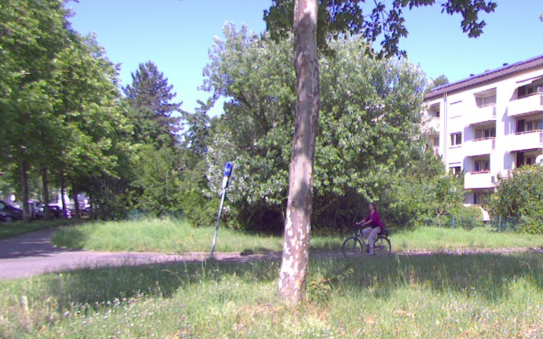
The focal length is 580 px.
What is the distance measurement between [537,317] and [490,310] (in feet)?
2.69

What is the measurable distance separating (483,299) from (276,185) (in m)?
14.9

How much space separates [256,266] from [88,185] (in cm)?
3231

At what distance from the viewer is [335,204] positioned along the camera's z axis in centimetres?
2829

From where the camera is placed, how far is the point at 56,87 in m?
35.8

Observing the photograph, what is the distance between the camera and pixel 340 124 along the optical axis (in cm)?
2367

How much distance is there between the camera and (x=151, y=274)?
1203cm

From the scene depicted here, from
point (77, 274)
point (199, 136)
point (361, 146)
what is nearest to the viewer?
point (77, 274)

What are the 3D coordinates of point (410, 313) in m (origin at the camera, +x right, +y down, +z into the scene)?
(1.77, 1.78, 7.18)

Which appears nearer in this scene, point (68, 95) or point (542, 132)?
point (68, 95)

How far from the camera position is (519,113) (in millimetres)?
44475

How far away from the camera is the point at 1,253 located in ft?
63.1

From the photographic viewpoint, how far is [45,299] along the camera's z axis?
813 centimetres

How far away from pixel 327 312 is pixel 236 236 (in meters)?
18.8

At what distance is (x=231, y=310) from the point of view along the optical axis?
714 centimetres

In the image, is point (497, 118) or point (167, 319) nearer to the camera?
point (167, 319)

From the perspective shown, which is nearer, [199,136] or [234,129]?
[234,129]

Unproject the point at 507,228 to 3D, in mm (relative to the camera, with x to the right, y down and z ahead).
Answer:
(12505, 2925, 29108)

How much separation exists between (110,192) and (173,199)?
656 cm

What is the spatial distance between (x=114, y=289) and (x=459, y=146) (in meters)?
46.7

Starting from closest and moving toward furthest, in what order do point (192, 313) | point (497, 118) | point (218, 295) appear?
point (192, 313) → point (218, 295) → point (497, 118)

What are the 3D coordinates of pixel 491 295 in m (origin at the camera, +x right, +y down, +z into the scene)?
(3.16, 1.74, 7.87)

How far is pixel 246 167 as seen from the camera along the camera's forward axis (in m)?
23.6
